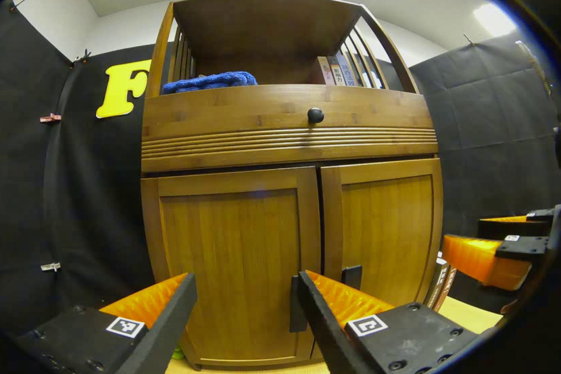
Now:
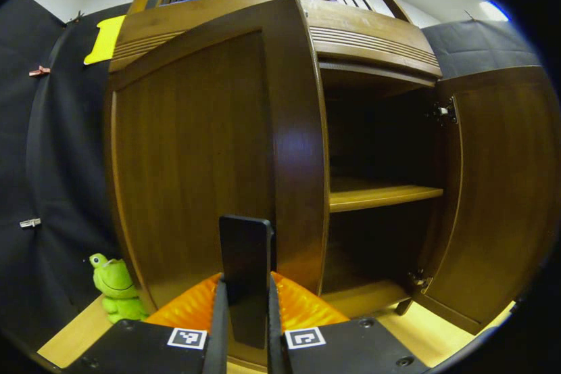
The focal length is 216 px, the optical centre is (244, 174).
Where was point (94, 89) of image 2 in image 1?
[109, 146]
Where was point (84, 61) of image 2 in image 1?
[97, 114]
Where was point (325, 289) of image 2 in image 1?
hidden
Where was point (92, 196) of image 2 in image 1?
[113, 247]
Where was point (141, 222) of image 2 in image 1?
hidden
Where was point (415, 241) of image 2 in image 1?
hidden
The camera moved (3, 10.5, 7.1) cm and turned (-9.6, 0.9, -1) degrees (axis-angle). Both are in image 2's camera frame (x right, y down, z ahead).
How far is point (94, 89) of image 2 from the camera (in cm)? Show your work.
Match in image 1: (109, 146)
Lens distortion: too large to triangulate
Estimated depth ≈ 60.1 cm
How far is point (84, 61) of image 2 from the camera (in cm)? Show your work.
Match in image 1: (97, 114)
Lens distortion: too large to triangulate
Estimated depth ≈ 57.3 cm
